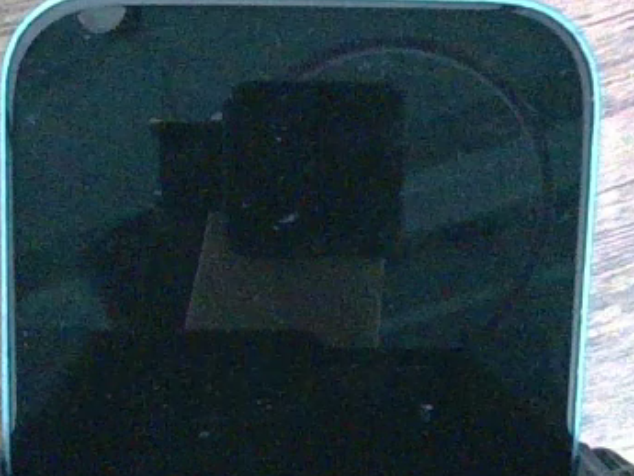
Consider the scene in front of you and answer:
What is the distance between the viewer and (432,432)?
87 mm

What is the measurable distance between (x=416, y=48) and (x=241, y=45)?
0.065 ft

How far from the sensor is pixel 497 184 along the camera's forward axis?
8.5cm

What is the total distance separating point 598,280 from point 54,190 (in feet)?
0.254

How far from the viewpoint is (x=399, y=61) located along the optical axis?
82mm

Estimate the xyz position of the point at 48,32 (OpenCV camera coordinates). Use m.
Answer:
(-0.030, -0.023, 0.079)

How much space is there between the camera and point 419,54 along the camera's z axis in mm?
82

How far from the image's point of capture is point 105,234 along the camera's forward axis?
82 mm

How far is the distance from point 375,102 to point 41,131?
0.038 m

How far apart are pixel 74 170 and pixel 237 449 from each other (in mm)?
38

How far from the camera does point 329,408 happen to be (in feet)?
0.281

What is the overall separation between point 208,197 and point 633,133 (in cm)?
6.4

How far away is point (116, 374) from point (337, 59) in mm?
45

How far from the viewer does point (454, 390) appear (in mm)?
87

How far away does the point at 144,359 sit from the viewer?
0.084m

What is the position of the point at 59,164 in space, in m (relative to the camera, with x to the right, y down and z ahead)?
(-0.030, -0.008, 0.081)

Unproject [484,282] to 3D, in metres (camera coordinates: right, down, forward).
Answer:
(0.020, 0.005, 0.086)

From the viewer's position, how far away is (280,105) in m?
0.082
